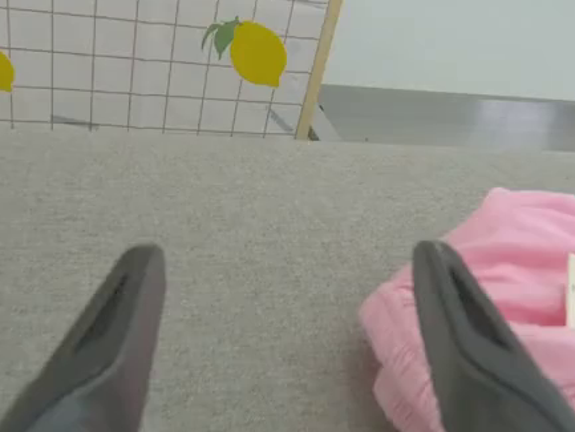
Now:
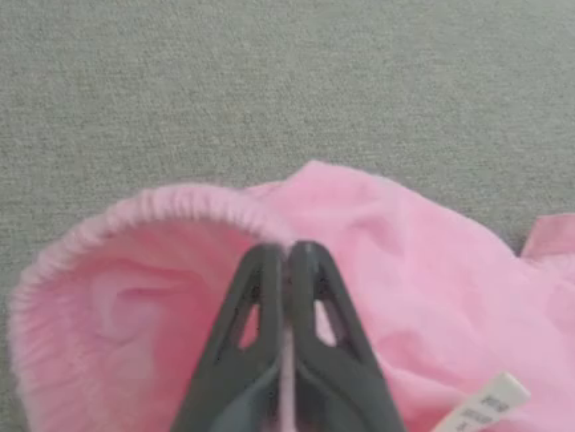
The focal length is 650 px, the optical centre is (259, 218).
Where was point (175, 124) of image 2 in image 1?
[265, 248]
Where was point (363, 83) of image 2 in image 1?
[424, 222]
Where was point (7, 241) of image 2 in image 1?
hidden
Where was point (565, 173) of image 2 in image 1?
out of view
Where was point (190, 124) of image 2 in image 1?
[278, 249]
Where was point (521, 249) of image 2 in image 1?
out of view
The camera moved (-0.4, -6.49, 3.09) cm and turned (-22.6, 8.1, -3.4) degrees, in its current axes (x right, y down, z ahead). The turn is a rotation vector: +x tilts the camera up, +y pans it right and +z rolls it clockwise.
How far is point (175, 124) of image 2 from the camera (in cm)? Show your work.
Same point in image 1: (265, 248)
Lens distortion: small
Corrected for the turn = (265, 248) rotated by (22.6, -8.1, 3.4) degrees = (175, -22)
Shift in y = -22 - 124 = -146 px
Pixels from centre = -22 - 218 = -240 px
Depth = (focal length * move down - pixels from centre * move ahead) / shift = (650 * (-6.49) - (-240) * 3.09) / (-146) = (-4218.5 - (-741.6)) / (-146) = -3476.9 / (-146) = 23.8 cm
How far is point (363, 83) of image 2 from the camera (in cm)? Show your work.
Same point in image 1: (424, 222)
Lens distortion: small
Corrected for the turn = (424, 222) rotated by (22.6, -8.1, 3.4) degrees = (344, -37)
Shift in y = -37 - 83 = -120 px
Pixels from centre = -37 - 218 = -255 px
Depth = (focal length * move down - pixels from centre * move ahead) / shift = (650 * (-6.49) - (-255) * 3.09) / (-120) = (-4218.5 - (-787.95)) / (-120) = -3430.55 / (-120) = 28.6 cm
